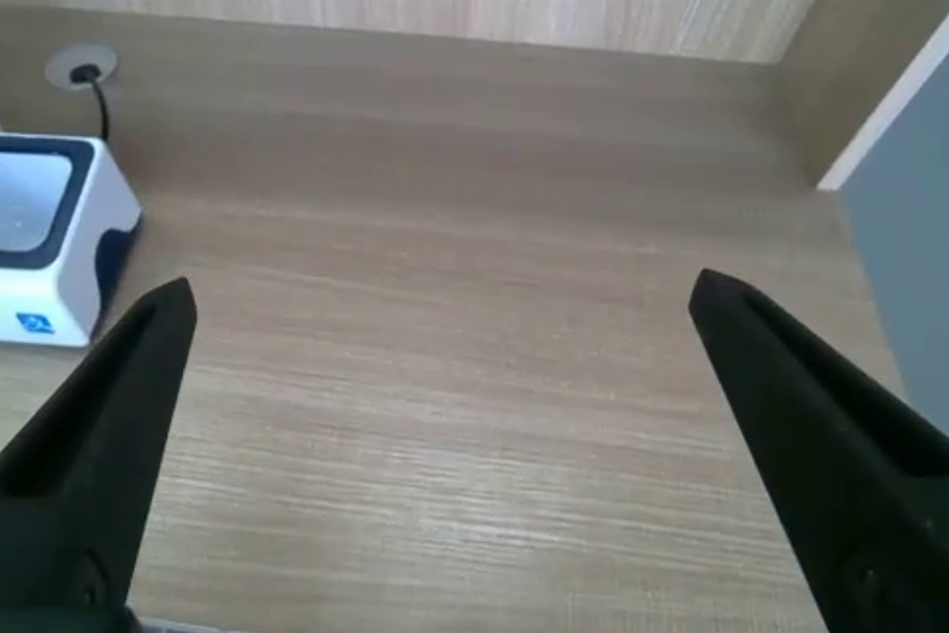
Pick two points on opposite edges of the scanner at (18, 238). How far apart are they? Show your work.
Actual span ≈ 12.1 cm
Opposite edges: (11, 339), (27, 135)
Apparent span = √((27 − 11)² + (339 − 135)²) = 205 px
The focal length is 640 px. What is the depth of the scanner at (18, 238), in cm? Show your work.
Depth = focal length × actual span / apparent span = 640 × 12.1 / 205 = 37.8 cm
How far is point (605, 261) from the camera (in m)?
0.42
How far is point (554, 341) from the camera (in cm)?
38.9
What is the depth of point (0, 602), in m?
0.06
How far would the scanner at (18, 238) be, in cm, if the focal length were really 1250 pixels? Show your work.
Depth = focal length × actual span / apparent span = 1250 × 12.1 / 205 = 73.8 cm
